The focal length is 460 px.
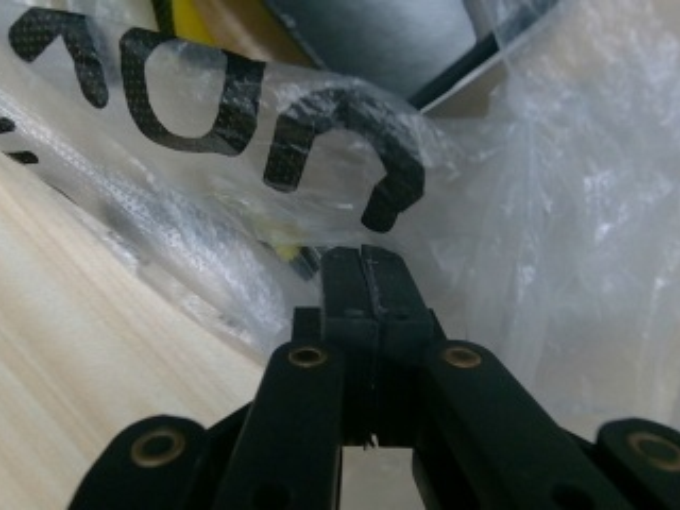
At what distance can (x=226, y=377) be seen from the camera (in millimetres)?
124

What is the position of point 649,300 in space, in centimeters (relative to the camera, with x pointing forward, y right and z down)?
(10.4, 6.8, 1.0)

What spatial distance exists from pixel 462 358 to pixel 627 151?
0.063 metres

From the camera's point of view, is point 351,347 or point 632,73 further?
point 632,73

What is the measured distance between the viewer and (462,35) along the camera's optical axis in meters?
0.108

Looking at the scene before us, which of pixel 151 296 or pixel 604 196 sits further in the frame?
pixel 151 296

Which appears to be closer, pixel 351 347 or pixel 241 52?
pixel 351 347

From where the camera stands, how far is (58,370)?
12.7cm

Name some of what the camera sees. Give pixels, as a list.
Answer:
- bag (551, 213)

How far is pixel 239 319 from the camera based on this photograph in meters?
0.108

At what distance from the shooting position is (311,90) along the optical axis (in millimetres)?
101

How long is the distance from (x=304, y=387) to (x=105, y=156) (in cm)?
8.4

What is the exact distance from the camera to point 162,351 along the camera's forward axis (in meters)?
0.125

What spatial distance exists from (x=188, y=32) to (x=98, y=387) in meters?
0.097

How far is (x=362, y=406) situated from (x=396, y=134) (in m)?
0.059

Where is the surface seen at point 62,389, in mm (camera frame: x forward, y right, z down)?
(127, -79, 38)

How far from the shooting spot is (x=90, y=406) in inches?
4.98

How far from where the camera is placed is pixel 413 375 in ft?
0.255
